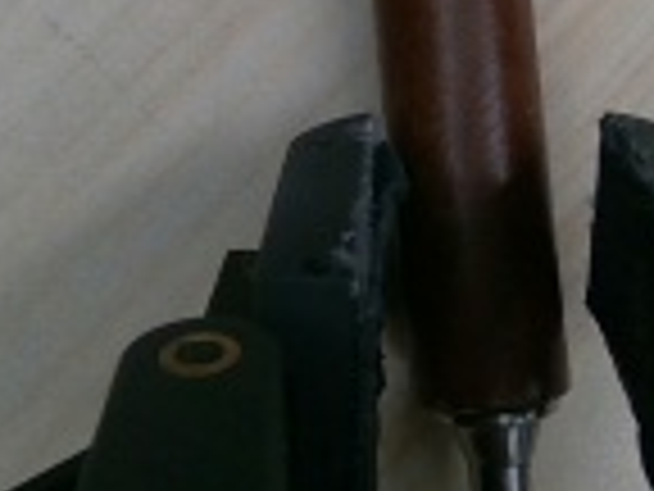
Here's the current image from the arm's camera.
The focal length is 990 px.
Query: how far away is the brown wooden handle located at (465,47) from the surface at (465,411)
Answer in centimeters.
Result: 3.3 centimeters
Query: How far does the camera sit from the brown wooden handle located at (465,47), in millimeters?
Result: 90 millimeters
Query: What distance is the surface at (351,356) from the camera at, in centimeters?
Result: 7.3 centimeters
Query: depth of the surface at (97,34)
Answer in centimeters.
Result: 11.9 centimeters
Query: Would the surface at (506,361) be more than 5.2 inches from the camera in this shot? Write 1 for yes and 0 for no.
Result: 0
